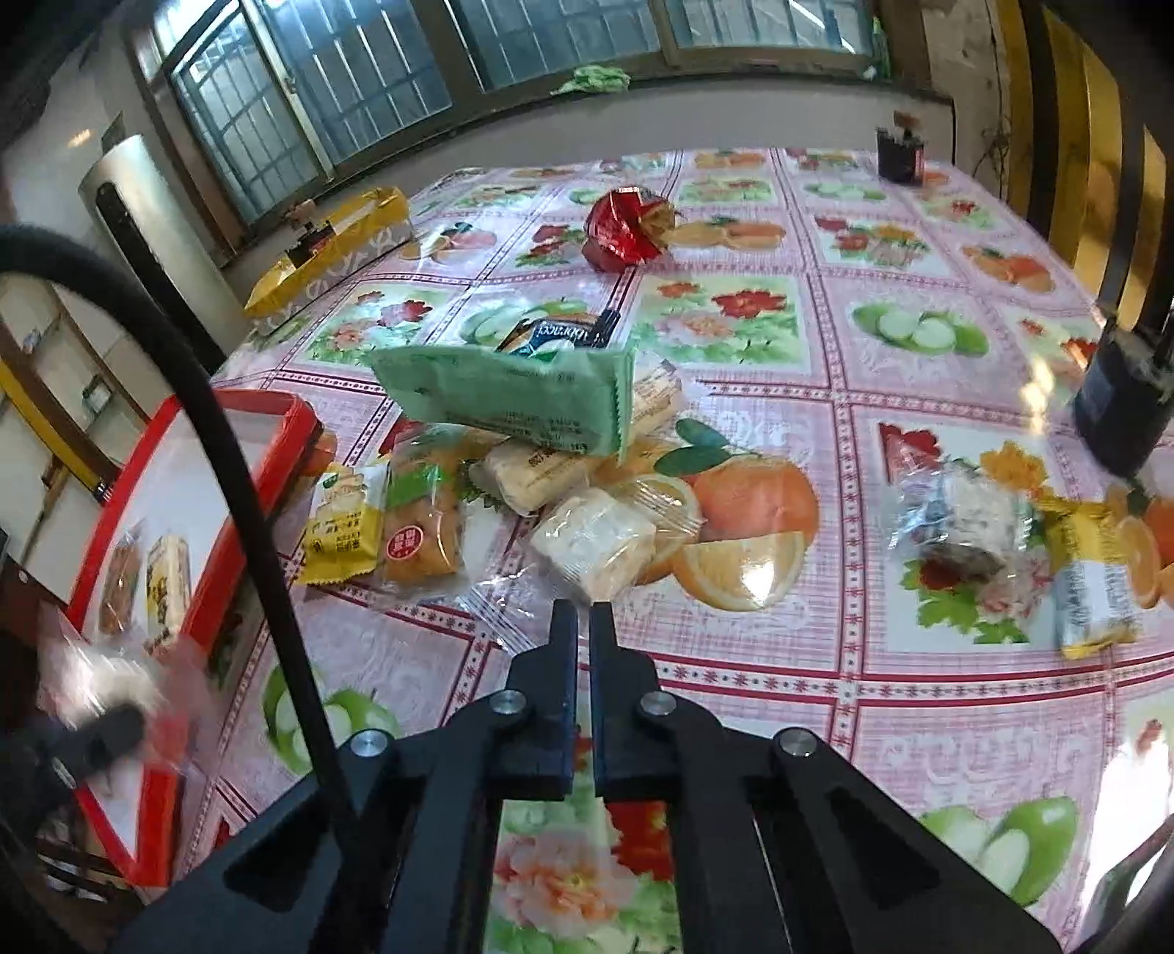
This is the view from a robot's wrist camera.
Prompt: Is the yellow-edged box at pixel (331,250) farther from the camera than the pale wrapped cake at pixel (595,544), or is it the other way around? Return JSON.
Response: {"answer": "yellow-edged box"}

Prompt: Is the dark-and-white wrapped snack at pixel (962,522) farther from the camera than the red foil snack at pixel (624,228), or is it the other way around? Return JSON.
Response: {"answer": "red foil snack"}

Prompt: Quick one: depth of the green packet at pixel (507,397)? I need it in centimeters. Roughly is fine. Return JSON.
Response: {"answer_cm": 16}

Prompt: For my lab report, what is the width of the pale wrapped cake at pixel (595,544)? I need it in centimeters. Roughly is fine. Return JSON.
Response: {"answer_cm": 4}

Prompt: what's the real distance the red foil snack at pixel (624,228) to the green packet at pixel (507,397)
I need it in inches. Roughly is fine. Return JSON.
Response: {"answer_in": 7}

